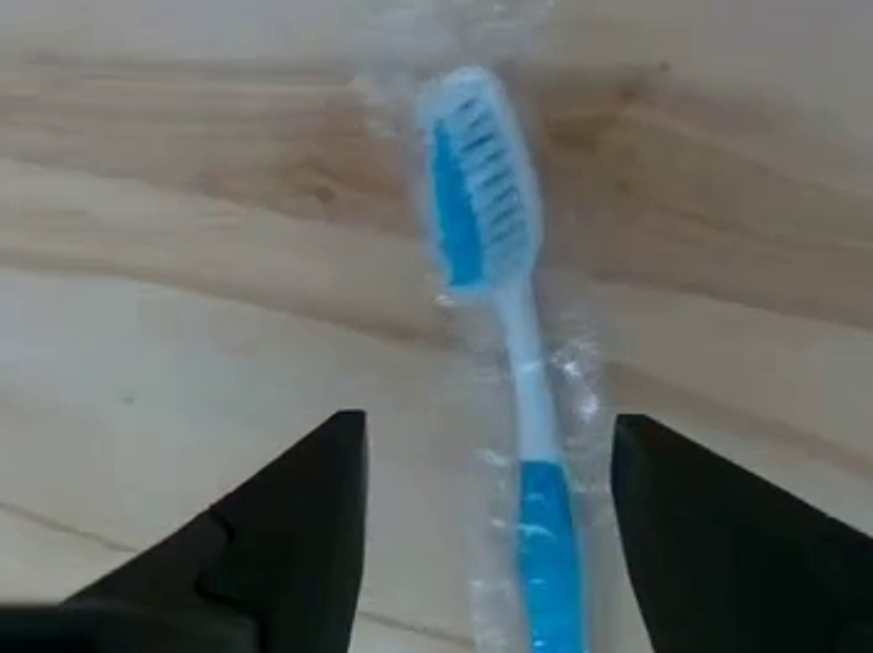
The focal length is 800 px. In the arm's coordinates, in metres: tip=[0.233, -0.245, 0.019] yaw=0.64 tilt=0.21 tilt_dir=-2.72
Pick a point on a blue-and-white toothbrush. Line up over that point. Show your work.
Blue-and-white toothbrush: pixel (477, 208)
Where the gripper would land: (512, 365)
Error right in the picture: about -0.006 m
Error up in the picture: about 0.029 m
Picture right, in the arm's axes = (cos(yaw), sin(yaw)) = (cos(0.64), sin(0.64)) = (0.802, 0.597)
Picture up, in the arm's axes = (-sin(yaw), cos(yaw)) = (-0.597, 0.802)
Move = error right * picture right + error up * picture up = -0.006 * (0.802, 0.597) + 0.029 * (-0.597, 0.802) = (-0.022, 0.020) m
Goal = tip + move = (0.233, -0.245) + (-0.022, 0.020) = (0.211, -0.225) m
Length of the move = sqrt((-0.022)^2 + 0.020^2) = 0.030 m
Already lined up (within 0.02 m)? 0.030 >= 0.02, so no
